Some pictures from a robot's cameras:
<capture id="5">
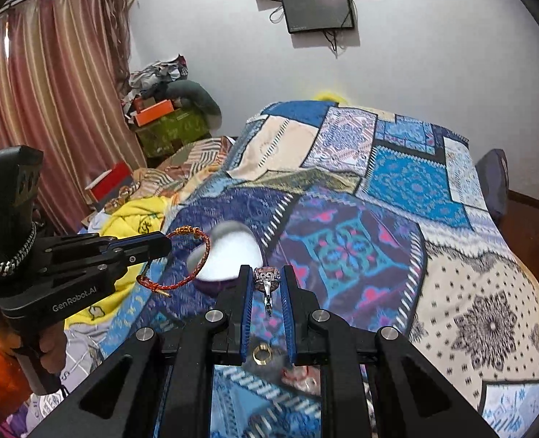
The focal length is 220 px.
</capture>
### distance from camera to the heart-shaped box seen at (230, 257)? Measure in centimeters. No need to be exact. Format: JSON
{"estimate_cm": 27}

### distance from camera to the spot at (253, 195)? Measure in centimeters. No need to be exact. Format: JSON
{"estimate_cm": 36}

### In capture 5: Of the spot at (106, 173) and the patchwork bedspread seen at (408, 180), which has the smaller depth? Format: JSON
{"estimate": "patchwork bedspread seen at (408, 180)"}

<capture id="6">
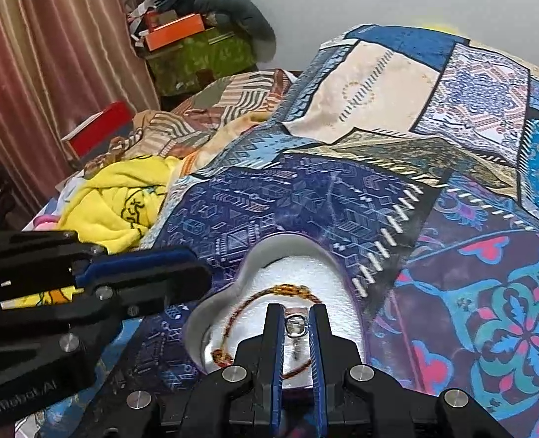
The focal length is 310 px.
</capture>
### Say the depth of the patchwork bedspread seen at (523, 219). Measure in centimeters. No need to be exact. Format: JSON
{"estimate_cm": 18}

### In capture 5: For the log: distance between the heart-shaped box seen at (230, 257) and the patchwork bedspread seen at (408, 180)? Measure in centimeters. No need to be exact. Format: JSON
{"estimate_cm": 46}

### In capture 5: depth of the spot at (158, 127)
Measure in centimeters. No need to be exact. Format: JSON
{"estimate_cm": 138}

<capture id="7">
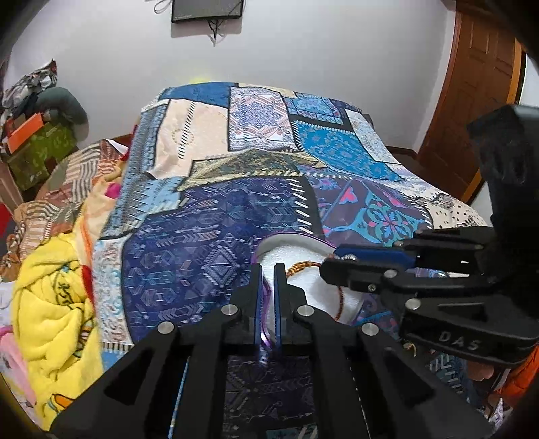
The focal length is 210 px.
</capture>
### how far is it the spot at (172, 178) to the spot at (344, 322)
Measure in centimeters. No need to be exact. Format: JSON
{"estimate_cm": 29}

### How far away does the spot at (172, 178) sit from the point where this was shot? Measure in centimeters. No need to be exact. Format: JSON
{"estimate_cm": 29}

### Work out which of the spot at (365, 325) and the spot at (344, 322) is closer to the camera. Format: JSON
{"estimate": "spot at (365, 325)"}

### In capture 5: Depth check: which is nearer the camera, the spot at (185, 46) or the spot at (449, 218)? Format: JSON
{"estimate": "spot at (449, 218)"}

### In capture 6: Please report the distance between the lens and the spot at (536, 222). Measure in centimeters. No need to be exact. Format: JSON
{"estimate_cm": 18}

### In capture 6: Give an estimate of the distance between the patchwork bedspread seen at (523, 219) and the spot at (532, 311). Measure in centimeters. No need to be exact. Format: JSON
{"estimate_cm": 9}

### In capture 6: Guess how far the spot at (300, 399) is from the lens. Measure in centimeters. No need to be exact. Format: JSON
{"estimate_cm": 14}

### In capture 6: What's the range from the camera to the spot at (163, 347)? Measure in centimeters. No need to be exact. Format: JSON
{"estimate_cm": 19}

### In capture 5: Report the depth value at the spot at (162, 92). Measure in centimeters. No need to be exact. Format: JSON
{"estimate_cm": 129}

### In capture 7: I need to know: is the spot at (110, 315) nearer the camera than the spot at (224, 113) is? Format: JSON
{"estimate": true}

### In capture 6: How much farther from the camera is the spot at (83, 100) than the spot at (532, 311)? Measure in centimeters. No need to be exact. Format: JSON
{"estimate_cm": 128}

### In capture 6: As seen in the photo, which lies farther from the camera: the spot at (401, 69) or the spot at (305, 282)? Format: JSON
{"estimate": "spot at (401, 69)"}

